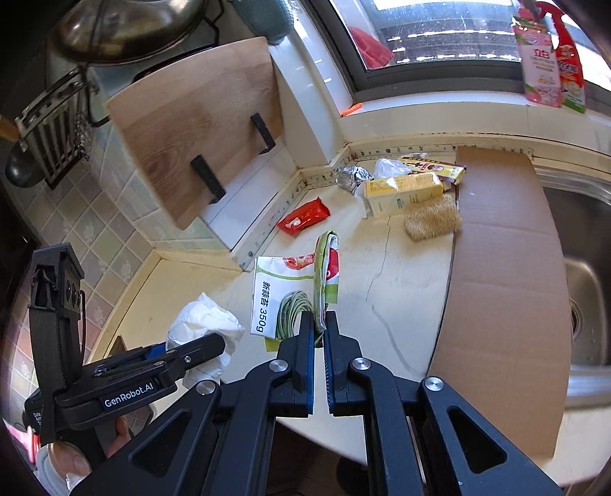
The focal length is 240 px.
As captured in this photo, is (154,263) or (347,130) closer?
(347,130)

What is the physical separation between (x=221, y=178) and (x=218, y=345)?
10.90 inches

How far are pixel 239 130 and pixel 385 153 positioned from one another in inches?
12.82

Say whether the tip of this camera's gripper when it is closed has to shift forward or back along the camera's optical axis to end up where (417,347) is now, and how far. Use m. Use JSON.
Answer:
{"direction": "forward", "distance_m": 0.094}

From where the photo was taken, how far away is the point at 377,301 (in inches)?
11.05

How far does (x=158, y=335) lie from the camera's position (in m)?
0.437

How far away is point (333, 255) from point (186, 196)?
0.893ft

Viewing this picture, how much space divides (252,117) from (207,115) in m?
0.100

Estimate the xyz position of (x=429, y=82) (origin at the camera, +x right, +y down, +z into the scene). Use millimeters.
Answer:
(279, -431, 392)

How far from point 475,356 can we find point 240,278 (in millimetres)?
391

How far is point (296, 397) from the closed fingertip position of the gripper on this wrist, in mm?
61

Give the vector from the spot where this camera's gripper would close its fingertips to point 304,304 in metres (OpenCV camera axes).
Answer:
(-0.006, -0.014, -0.001)

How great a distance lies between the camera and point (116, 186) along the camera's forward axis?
0.444 m

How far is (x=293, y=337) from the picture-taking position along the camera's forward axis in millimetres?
101

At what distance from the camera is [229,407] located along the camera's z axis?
0.064 m

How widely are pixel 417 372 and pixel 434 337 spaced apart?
41 millimetres

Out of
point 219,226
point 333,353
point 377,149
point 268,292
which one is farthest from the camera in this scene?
point 377,149

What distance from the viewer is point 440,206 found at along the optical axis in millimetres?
287

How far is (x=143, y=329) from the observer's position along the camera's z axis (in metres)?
0.486

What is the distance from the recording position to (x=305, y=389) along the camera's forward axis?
7.3cm

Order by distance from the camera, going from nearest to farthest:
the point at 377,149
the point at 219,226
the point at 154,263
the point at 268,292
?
the point at 268,292, the point at 219,226, the point at 377,149, the point at 154,263

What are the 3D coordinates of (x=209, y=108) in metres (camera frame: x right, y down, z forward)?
(-0.151, -0.226, 0.267)

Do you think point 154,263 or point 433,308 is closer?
point 433,308

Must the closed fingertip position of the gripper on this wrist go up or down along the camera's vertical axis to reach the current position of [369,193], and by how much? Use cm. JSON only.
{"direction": "up", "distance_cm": 14.1}

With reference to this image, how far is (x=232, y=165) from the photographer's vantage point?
1.188 feet

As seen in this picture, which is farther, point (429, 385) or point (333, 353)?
point (333, 353)

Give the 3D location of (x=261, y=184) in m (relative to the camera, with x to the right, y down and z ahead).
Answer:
(-0.106, -0.161, 0.459)
